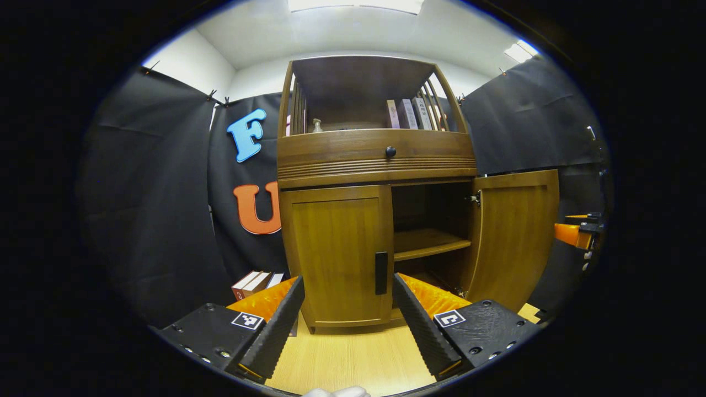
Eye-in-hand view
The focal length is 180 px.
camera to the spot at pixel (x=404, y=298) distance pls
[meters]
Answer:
roughly 0.114 m
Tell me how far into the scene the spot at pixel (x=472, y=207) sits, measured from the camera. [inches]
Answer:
roughly 16.6 in
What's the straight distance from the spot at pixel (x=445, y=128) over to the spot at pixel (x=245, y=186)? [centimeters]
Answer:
roughly 94.4 cm
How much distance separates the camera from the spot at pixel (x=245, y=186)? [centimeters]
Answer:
roughly 79.3 cm
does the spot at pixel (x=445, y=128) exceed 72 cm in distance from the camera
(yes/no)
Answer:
no
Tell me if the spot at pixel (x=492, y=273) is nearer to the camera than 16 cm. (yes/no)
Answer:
no
